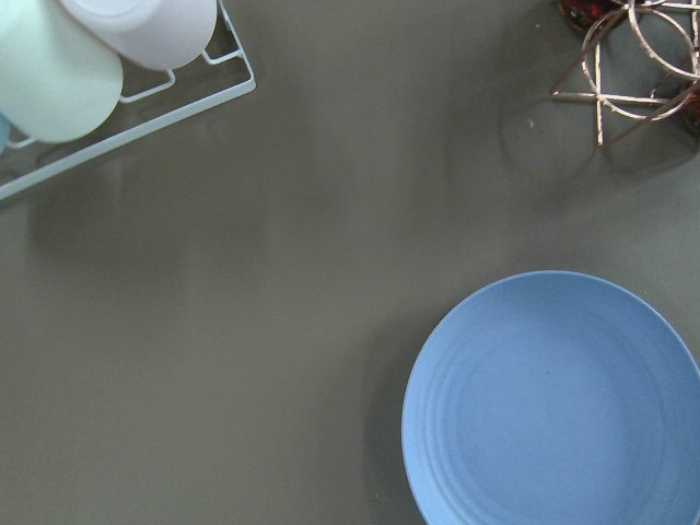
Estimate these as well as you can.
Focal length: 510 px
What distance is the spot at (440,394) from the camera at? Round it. 38 centimeters
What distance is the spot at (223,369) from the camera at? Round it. 38 centimeters
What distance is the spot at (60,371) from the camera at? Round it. 37 centimeters
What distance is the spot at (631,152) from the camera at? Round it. 42 centimeters
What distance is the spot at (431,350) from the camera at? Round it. 37 centimeters
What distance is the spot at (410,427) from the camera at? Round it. 37 centimeters
